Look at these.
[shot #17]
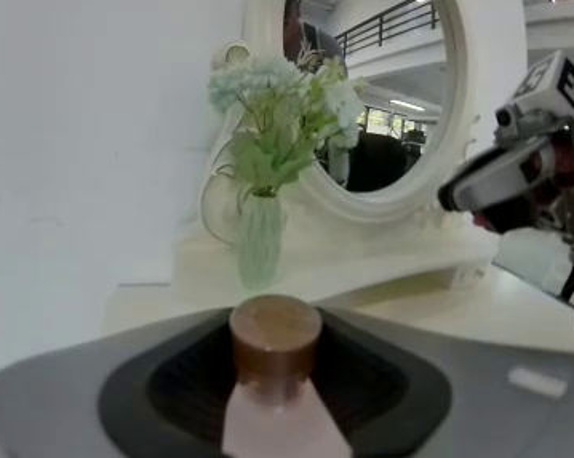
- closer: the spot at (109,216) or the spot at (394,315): spot at (109,216)
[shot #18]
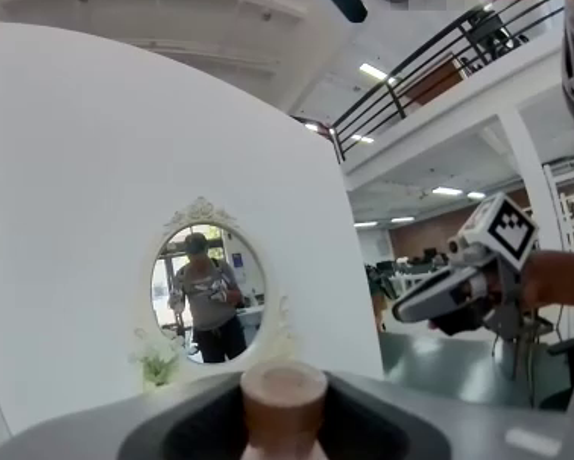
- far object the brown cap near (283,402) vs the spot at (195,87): spot at (195,87)
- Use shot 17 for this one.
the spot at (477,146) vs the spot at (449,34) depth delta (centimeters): 15
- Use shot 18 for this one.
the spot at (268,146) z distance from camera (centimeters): 107
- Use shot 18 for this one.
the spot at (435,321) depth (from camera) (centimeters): 25
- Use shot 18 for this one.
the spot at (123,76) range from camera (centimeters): 77
